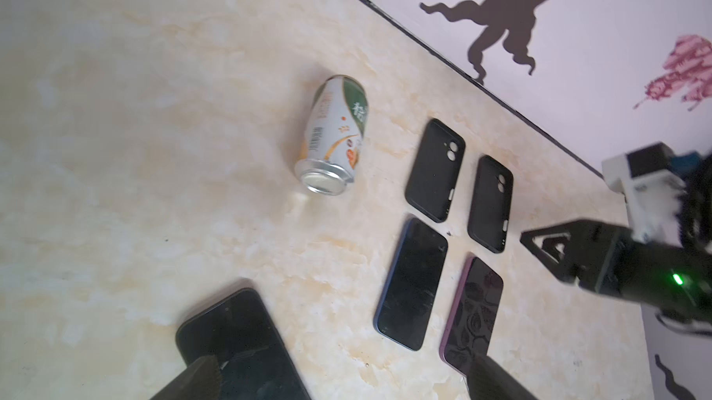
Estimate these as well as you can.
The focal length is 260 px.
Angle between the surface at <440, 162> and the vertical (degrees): 89 degrees
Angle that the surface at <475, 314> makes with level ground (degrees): 2 degrees
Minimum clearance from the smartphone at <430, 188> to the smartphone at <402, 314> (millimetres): 22 mm
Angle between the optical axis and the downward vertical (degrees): 33 degrees
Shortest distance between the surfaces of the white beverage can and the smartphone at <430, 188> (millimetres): 111 mm
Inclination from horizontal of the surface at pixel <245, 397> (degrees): 1 degree
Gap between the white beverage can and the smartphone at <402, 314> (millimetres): 106 mm
